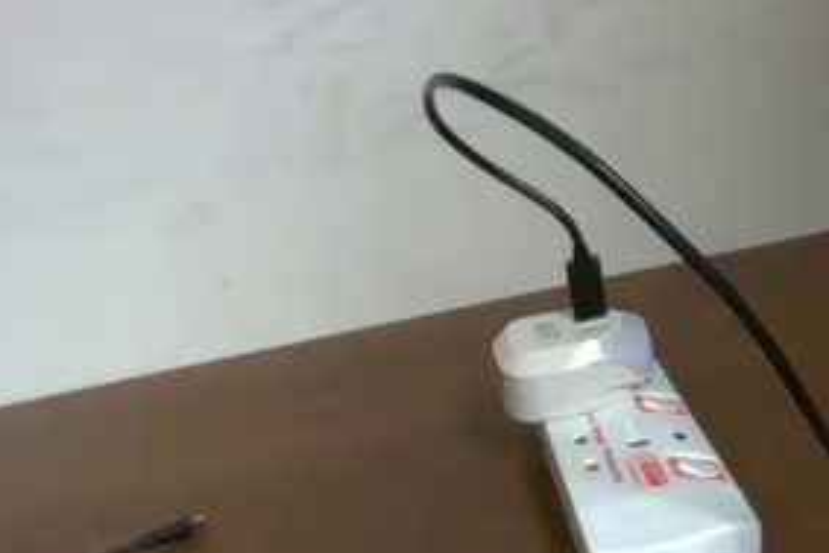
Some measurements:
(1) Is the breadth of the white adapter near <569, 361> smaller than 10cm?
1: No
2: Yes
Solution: 2
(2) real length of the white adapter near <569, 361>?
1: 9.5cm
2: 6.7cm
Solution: 2
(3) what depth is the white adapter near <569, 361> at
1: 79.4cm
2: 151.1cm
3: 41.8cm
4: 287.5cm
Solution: 3
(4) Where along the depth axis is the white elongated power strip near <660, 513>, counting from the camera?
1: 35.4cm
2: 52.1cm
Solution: 1
